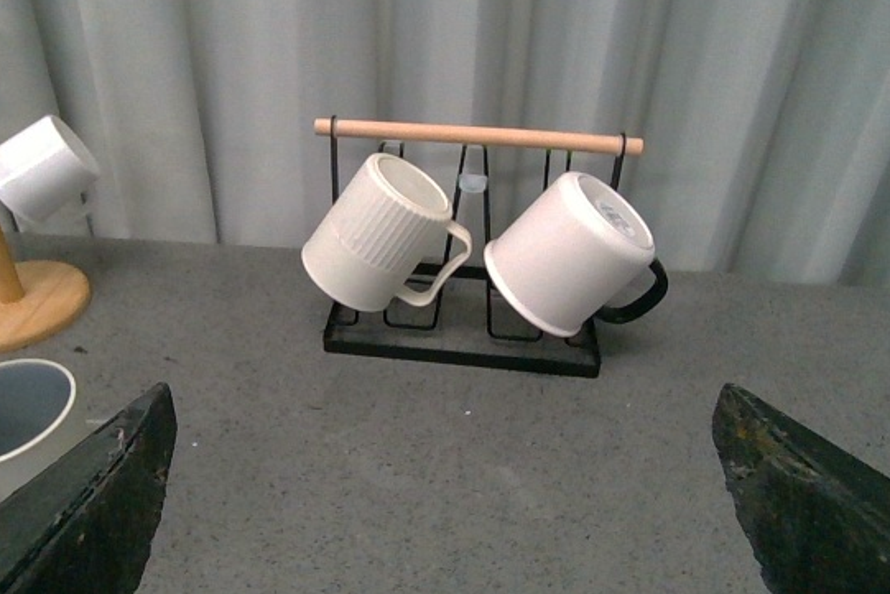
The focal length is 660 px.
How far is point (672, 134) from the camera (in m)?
0.622
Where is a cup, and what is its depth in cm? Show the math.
Location: (389, 219)
Opposite edges: (344, 305), (435, 184)
Apparent span = √((435 − 344)² + (305 − 184)²) = 151 px
Physical span ≈ 11.4 cm
Depth = focal length × physical span / apparent span = 660 × 11.4 / 151 = 49.8 cm
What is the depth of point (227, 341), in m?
0.559
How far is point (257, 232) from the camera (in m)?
0.699
